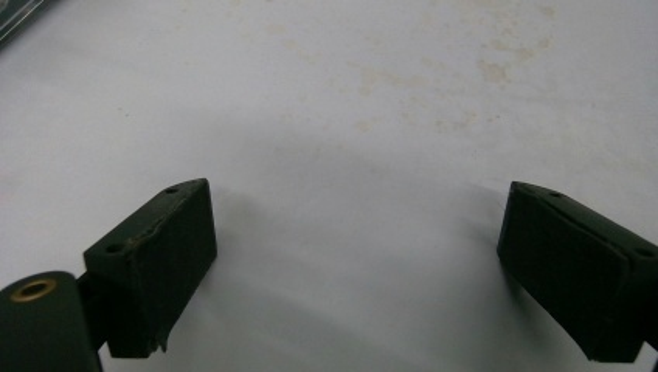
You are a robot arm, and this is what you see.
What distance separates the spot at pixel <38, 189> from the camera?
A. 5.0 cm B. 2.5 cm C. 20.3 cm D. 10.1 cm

D.

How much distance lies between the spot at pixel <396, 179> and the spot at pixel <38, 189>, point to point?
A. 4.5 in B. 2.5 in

A.

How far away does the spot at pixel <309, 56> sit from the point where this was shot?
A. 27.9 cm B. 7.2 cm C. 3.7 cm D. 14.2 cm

D.

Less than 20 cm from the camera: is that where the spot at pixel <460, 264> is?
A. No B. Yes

B.

